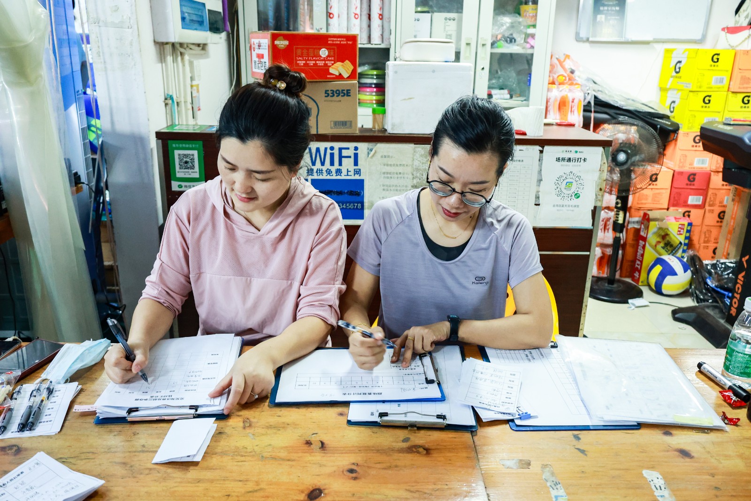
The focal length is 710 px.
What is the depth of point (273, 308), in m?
1.524
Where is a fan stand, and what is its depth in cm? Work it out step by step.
Pixel: (610, 282)
Edge pixels: (612, 301), (618, 152)
Size in the image = √((618 − 612)² + (301 − 152)²) = 149 px
True size ≈ 68.0 cm
Distance = focal length × true size ÷ size in the image = 710 × 68.0 ÷ 149 = 324.0 cm
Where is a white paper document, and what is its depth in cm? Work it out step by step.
Pixel: (353, 380)
Edge pixels: (276, 380), (439, 383)
Size in the image = √((439 − 276)² + (383 − 380)²) = 163 px
True size ≈ 30.0 cm
Distance = focal length × true size ÷ size in the image = 710 × 30.0 ÷ 163 = 130.7 cm
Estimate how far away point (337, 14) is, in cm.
296.1
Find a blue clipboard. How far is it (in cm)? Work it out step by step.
Pixel: (335, 402)
Edge pixels: (272, 388), (445, 393)
Size in the image = √((445 − 272)² + (393 − 388)²) = 173 px
True size ≈ 31.0 cm
Distance = focal length × true size ÷ size in the image = 710 × 31.0 ÷ 173 = 127.2 cm
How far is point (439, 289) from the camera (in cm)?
158.5
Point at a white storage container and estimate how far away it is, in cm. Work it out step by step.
Pixel: (423, 93)
Edge pixels: (386, 115), (471, 65)
Size in the image = √((471 − 386)² + (115 − 65)²) = 99 px
True size ≈ 28.4 cm
Distance = focal length × true size ÷ size in the image = 710 × 28.4 ÷ 99 = 203.7 cm
